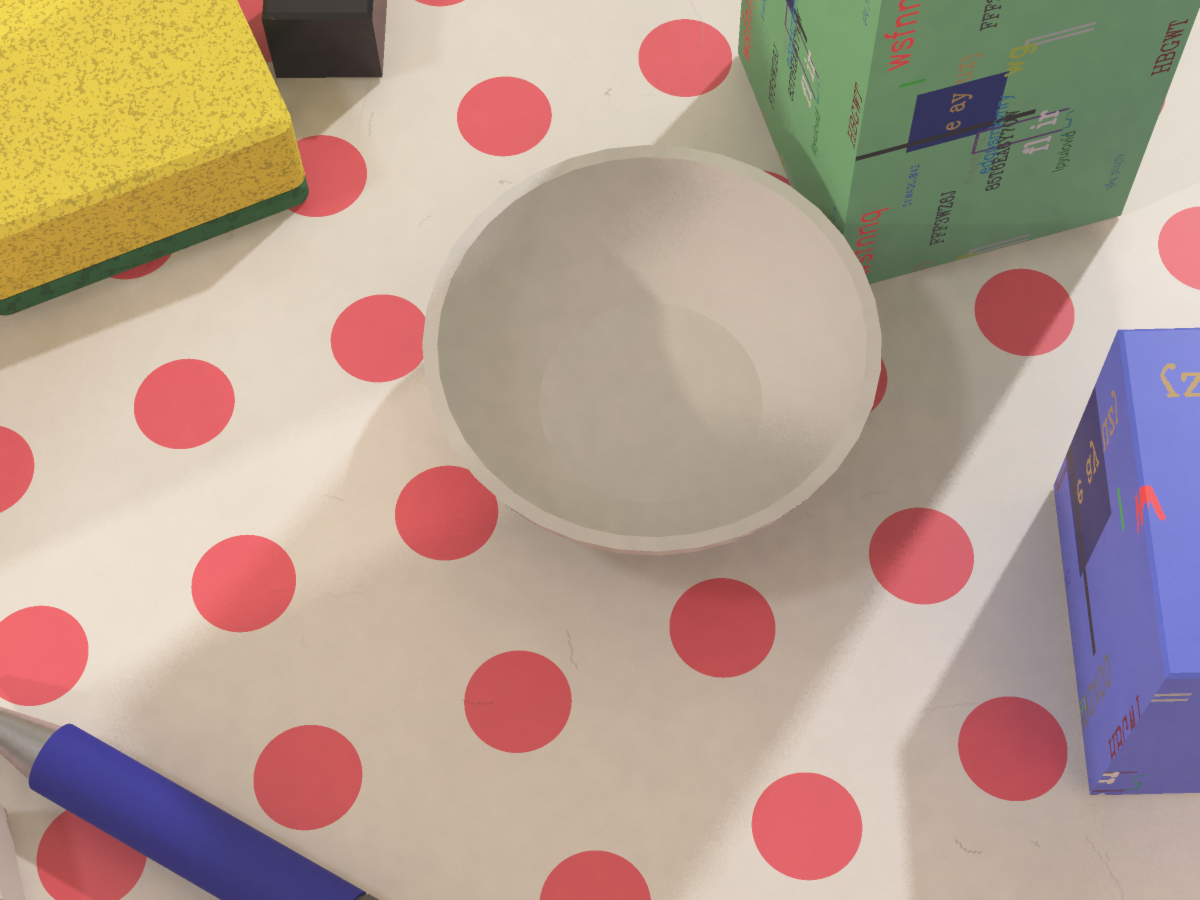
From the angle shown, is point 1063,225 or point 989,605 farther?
point 1063,225

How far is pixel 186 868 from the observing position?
424 millimetres

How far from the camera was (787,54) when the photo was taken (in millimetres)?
469

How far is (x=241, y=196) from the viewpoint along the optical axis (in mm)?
487

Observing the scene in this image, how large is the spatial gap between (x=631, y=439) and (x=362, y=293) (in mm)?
70

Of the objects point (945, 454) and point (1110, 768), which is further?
point (945, 454)

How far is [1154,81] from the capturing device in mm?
446

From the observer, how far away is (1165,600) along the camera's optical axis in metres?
0.382

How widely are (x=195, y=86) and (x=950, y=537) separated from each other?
18.7 cm

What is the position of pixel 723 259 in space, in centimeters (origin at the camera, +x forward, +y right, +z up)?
(47.9, 2.7, 4.1)

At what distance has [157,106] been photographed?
474 millimetres

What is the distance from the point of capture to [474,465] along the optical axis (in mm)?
437

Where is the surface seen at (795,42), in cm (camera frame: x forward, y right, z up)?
(46.0, 4.0, 8.4)

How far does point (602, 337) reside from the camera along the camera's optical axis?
1.576 feet

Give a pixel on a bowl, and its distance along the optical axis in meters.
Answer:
[652, 349], 0.479 meters

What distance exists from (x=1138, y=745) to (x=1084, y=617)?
3.7 cm

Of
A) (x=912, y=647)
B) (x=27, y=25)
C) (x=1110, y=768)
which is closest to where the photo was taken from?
(x=1110, y=768)

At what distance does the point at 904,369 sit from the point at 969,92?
73 mm
